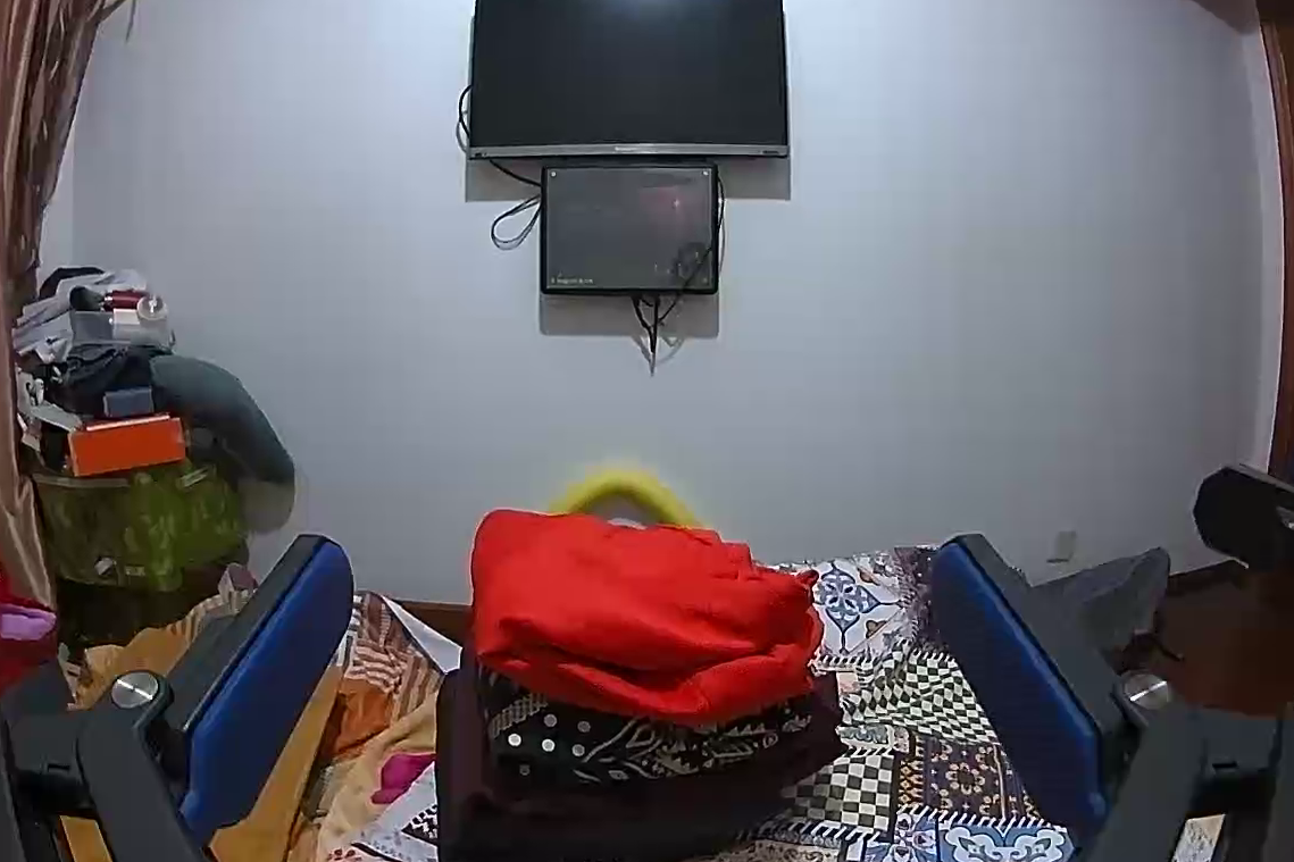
Input: Which side, left or right, should the arm veer to deliberately nudge the green box at 128,509? Answer in JSON.
Output: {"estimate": "left"}
Input: Does moving the green box at 128,509 to the image centre require increasing its x-coordinate? Answer in JSON.
Output: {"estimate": "yes"}
